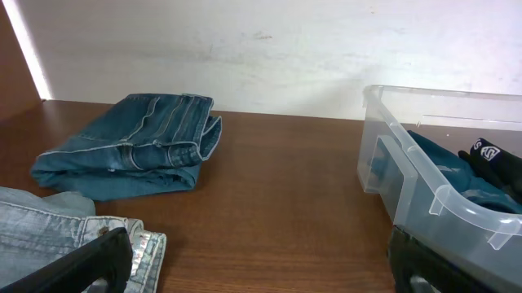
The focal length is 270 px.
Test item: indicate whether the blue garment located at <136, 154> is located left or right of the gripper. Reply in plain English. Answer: To bring the tool in line with the blue garment located at <136, 154>, nudge it left.
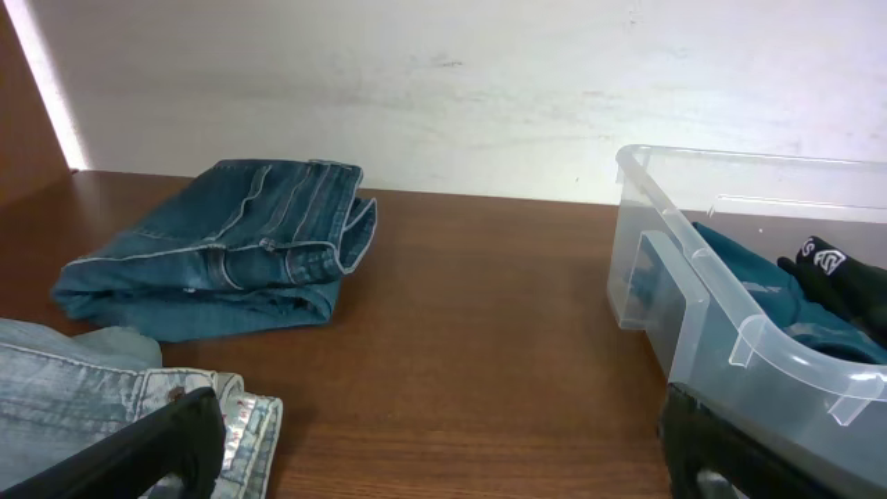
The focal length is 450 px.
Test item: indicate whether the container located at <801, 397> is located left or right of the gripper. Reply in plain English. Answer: To bring the tool in line with the container located at <801, 397>, nudge it right.
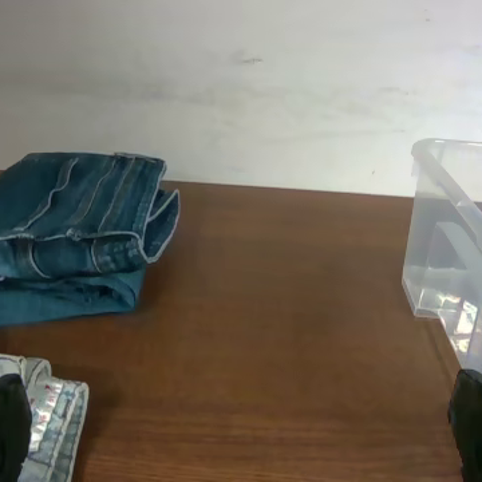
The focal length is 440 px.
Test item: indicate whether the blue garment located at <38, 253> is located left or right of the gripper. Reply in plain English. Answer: To bring the tool in line with the blue garment located at <38, 253>, nudge it left.
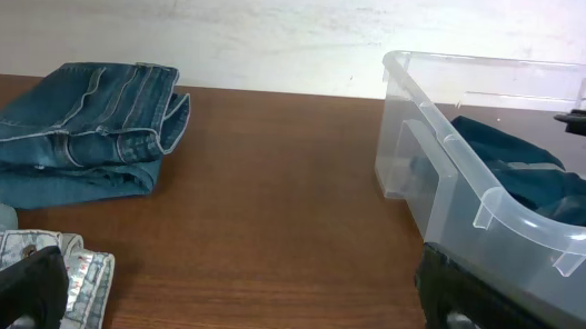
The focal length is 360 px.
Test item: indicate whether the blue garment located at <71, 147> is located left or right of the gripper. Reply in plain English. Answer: To bring the tool in line with the blue garment located at <71, 147>, nudge it left.
